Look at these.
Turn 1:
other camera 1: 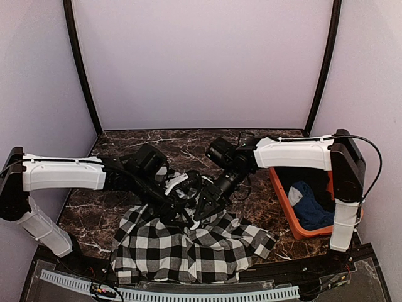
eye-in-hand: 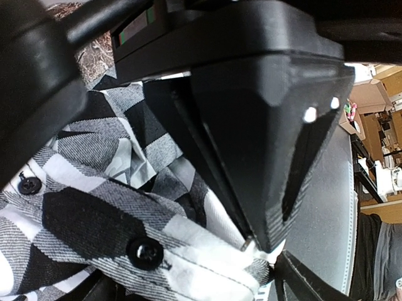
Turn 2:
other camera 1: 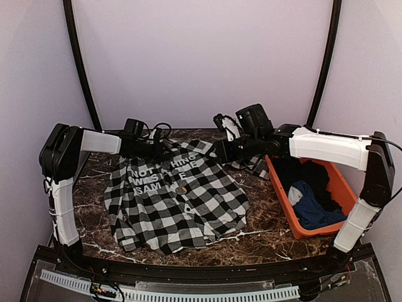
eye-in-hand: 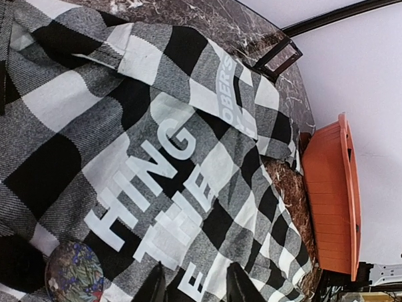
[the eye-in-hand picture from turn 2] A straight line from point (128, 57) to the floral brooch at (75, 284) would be 13.5 cm long.
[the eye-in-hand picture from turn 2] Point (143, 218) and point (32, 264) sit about 8.1 cm from each other.
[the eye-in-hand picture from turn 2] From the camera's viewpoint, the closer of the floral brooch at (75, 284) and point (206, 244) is the floral brooch at (75, 284).
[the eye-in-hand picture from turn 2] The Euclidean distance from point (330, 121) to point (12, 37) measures 79.5 cm.
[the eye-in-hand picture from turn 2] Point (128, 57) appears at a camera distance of 12.9 cm.
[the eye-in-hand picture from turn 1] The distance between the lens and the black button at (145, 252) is 6.7 cm.
